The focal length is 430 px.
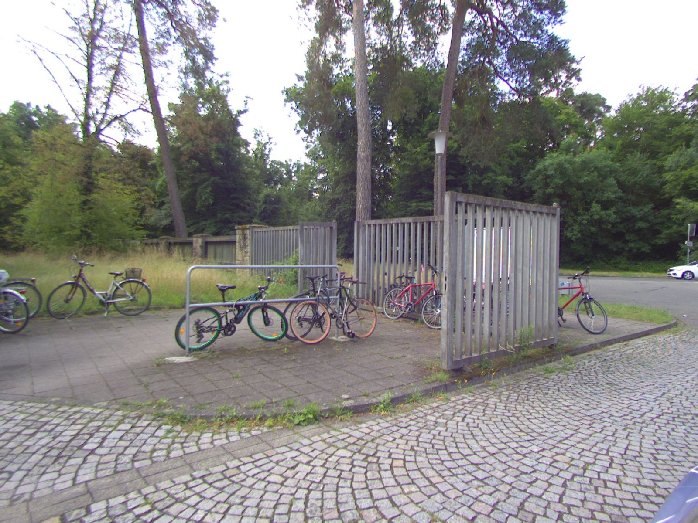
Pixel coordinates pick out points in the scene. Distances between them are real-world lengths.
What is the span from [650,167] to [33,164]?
1952 inches

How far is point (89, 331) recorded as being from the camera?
23.4 feet

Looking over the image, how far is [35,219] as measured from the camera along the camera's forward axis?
2462 centimetres

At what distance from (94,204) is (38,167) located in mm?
3812

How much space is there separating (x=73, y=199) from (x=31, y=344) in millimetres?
19786

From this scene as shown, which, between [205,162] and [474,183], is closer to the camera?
[474,183]

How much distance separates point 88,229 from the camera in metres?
22.9

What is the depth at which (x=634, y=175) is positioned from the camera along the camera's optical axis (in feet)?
137

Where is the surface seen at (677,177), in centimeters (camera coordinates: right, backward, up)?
(2917, -3788, 724)

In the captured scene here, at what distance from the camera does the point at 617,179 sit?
1494 inches

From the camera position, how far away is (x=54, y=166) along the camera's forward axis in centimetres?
2211

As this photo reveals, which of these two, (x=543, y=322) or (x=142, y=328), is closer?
(x=543, y=322)

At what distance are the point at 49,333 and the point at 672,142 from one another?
53.5 m

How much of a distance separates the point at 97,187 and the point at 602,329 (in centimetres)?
2619

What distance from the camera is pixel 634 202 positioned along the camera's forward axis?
43235mm

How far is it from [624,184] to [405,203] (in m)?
23.0

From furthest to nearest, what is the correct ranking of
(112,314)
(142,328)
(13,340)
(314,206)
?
(314,206), (112,314), (142,328), (13,340)

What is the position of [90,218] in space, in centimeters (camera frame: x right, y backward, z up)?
(-1465, -2482, 234)

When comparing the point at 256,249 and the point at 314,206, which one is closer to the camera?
the point at 256,249

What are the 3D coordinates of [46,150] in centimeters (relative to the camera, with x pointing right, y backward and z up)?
(-1495, -2167, 532)

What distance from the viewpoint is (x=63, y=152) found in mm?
21786

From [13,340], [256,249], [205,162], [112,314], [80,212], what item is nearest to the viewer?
[13,340]

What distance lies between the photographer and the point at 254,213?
46.7 meters
